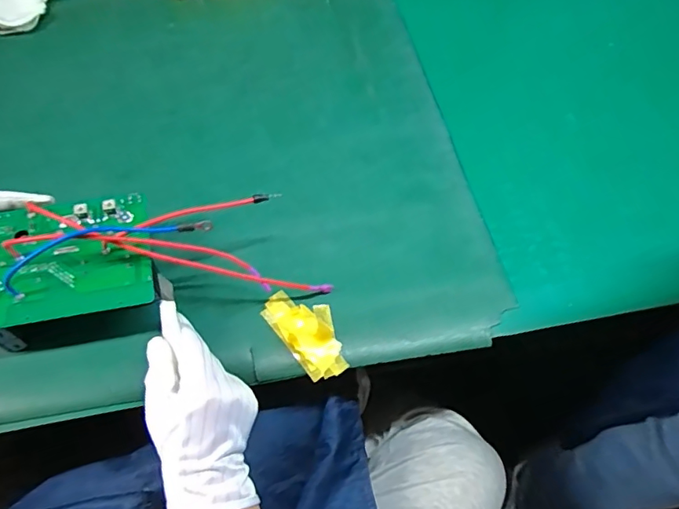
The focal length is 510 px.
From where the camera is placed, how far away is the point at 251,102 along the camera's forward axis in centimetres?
58.6

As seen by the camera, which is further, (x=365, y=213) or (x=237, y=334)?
(x=365, y=213)

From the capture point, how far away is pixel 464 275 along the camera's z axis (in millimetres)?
500

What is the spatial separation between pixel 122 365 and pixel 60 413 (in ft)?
0.20

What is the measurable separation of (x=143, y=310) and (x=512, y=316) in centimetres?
33.8

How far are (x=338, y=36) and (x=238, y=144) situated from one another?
193mm

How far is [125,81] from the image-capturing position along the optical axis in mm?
592

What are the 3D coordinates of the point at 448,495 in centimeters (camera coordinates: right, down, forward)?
(11.6, 25.5, 53.6)

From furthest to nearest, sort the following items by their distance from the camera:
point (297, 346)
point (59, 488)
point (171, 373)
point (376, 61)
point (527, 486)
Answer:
1. point (527, 486)
2. point (376, 61)
3. point (59, 488)
4. point (297, 346)
5. point (171, 373)

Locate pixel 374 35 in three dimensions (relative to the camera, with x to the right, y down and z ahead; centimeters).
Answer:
(4.1, -26.2, 62.8)

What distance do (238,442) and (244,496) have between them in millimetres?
40

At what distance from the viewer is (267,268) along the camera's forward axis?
1.599 feet

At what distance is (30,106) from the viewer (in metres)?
0.57

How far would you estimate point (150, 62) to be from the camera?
1.979 ft

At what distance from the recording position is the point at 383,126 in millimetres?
582

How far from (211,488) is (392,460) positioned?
0.923 ft

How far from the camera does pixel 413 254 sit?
512 mm

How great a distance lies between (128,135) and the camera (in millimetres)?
557

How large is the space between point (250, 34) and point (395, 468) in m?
0.54

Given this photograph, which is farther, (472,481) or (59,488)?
(472,481)

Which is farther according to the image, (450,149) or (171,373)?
(450,149)

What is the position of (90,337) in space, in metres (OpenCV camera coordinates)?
(-0.219, 0.073, 0.443)

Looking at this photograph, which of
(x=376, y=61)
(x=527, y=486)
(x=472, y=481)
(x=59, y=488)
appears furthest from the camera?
(x=527, y=486)
